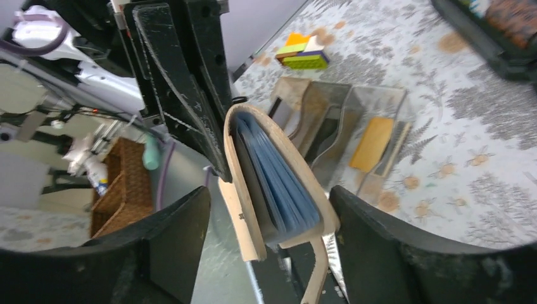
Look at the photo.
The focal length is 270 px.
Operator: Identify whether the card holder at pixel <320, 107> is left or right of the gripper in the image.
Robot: right
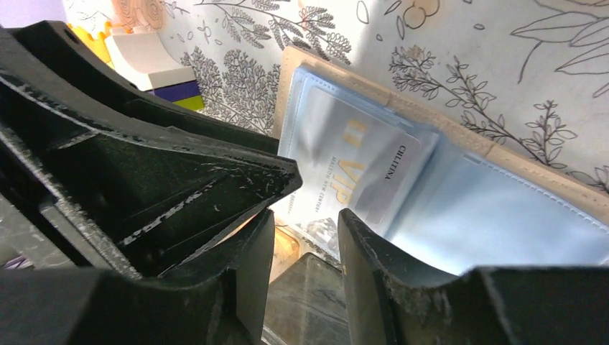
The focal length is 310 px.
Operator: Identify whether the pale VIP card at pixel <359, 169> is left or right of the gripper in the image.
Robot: right
